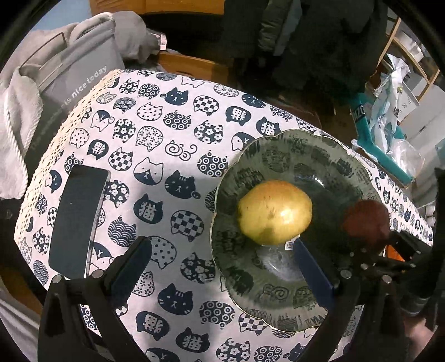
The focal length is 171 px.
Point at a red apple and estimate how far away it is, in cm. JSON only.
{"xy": [365, 222], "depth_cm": 12.5}
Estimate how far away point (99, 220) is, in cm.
17.9
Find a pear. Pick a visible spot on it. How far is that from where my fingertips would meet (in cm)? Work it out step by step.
Where the fingertips would meet: at (221, 232), depth ≈ 13.1 cm
Pear: at (274, 211), depth ≈ 15.0 cm
Forward = object depth - fingertip depth = 15.0 - 13.1 = 1.9 cm
Right of the fingertips ≈ 4.9 cm
Down from the fingertips ≈ -1.3 cm
Total distance = √(forward² + right² + down²) = √(1.9² + 4.9² + (-1.3)²) = 5.4 cm
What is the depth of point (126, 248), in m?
0.175
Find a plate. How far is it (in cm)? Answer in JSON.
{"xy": [281, 155], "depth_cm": 23.6}
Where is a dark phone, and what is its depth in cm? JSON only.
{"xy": [76, 219], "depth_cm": 16.2}
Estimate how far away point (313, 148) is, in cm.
23.5
